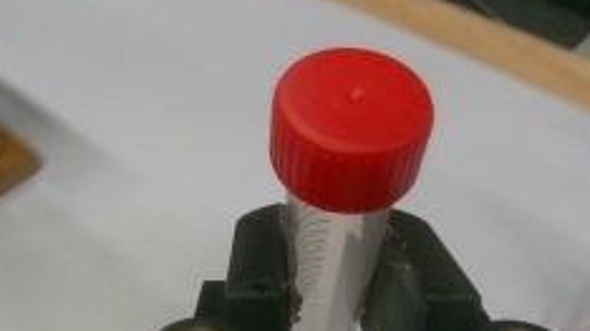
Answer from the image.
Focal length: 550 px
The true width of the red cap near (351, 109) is 0.7 in.
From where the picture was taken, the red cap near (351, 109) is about 2.6 in away.
